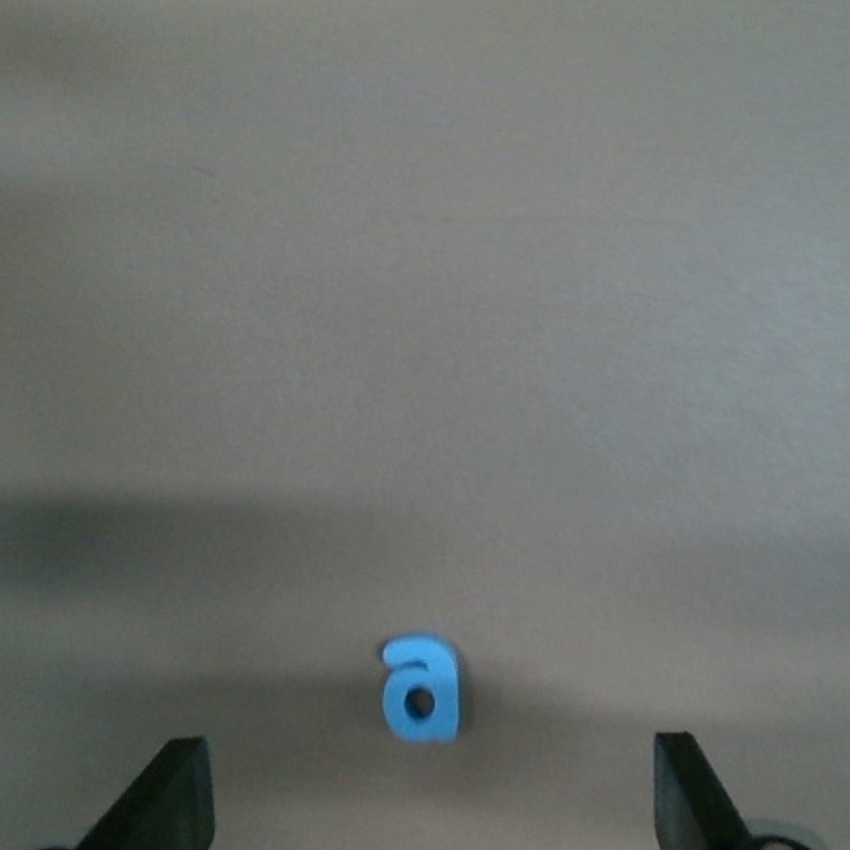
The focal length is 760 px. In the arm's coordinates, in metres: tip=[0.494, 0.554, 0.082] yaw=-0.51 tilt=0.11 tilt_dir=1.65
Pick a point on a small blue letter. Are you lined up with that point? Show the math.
Small blue letter: pixel (425, 687)
Spot straight below the gripper: (465, 646)
Gap right in the image ≈ -0.013 m
Gap up in the image ≈ -0.012 m
Image right, in the arm's axes = (cos(yaw), sin(yaw)) = (cos(-0.51), sin(-0.51)) = (0.873, -0.488)
Image up, in the arm's axes = (-sin(yaw), cos(yaw)) = (0.488, 0.873)
Move = gap right × image right + gap up × image up = -0.013 × (0.873, -0.488) + (-0.012) × (0.488, 0.873) = (-0.017, -0.004) m
Target = tip + move = (0.494, 0.554) + (-0.017, -0.004) = (0.477, 0.550) m
Length of the move = √((-0.017)² + (-0.004)²) = 0.017 m
Lined up (within 0.02 m)? 0.017 < 0.02, so yes
